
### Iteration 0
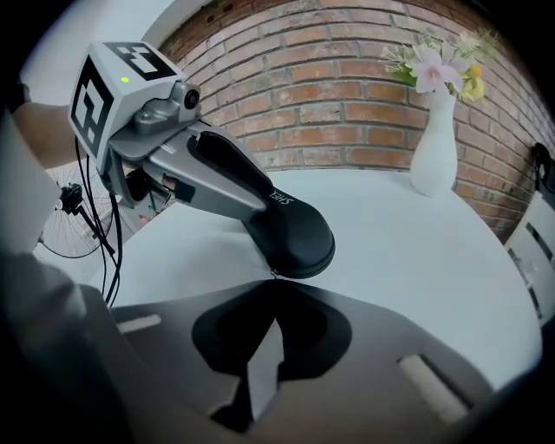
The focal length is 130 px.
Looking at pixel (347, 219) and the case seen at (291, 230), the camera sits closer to the case seen at (291, 230).

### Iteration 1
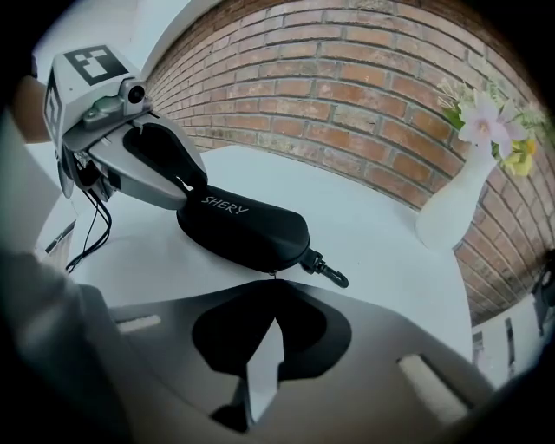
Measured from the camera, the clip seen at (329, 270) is 0.138 m away.

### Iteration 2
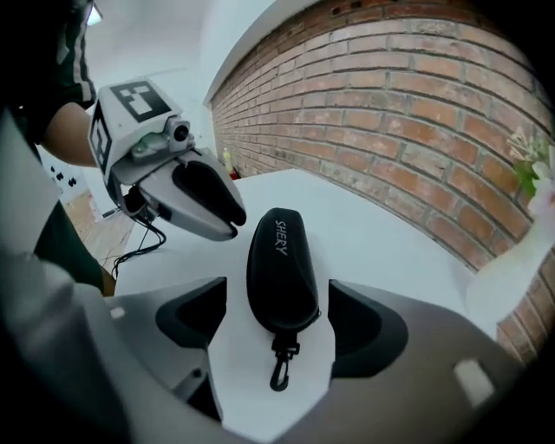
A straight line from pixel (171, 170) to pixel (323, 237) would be 0.243 m long.
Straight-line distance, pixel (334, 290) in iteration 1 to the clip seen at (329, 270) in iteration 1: 0.022 m.
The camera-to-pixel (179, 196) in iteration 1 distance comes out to 0.094 m.
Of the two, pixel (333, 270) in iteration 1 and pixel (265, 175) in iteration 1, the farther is pixel (265, 175) in iteration 1.
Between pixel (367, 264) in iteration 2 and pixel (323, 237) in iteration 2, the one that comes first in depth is pixel (367, 264) in iteration 2.
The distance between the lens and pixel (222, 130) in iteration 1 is 0.507 m.
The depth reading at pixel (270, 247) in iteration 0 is 0.105 m.
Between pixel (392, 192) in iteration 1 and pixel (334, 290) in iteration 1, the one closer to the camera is pixel (334, 290) in iteration 1.
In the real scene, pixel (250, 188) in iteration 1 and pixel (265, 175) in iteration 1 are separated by 0.069 m, point to point.
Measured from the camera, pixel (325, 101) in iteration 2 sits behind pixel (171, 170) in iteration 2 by 0.230 m.
